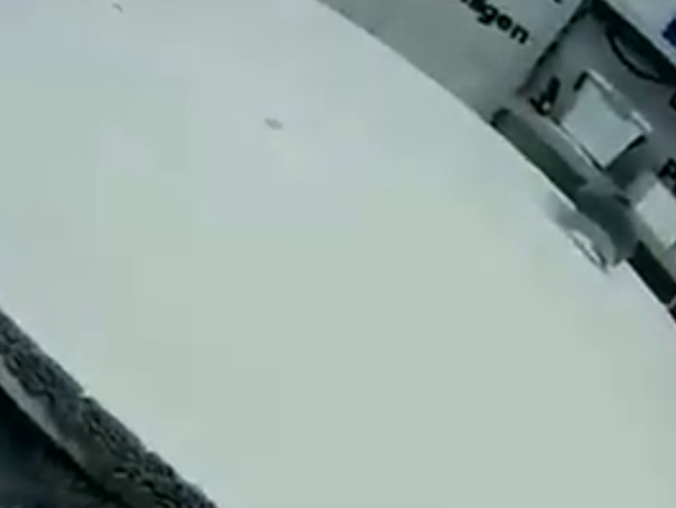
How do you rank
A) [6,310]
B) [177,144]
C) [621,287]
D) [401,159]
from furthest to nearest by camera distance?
[621,287], [401,159], [177,144], [6,310]

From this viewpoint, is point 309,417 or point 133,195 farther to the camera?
point 133,195

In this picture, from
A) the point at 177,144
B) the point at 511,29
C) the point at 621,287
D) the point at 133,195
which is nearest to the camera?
the point at 133,195

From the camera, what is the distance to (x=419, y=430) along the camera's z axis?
243mm

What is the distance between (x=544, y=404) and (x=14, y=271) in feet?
1.028

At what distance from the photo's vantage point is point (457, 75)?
91.76 inches

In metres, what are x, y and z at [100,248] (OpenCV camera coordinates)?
(-0.101, -0.004, 0.215)

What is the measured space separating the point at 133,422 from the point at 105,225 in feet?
0.332

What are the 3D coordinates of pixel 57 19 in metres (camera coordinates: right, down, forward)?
(-0.211, -0.195, 0.355)

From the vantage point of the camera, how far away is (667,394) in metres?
0.515

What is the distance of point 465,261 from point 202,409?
10.60 inches

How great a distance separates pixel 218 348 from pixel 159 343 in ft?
0.083

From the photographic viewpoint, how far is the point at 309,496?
0.601ft

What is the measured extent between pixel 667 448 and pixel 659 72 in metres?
2.026

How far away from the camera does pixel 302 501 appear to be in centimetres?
18.0

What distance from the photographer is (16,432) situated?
11.7 cm

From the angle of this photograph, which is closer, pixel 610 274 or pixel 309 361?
pixel 309 361

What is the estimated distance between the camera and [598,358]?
437 mm

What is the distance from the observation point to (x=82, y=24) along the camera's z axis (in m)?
0.366

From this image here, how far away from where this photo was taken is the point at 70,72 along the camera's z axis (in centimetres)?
30.4

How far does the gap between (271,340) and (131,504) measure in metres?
0.118

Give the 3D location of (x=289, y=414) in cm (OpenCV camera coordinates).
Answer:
(-1.9, 6.4, 20.7)
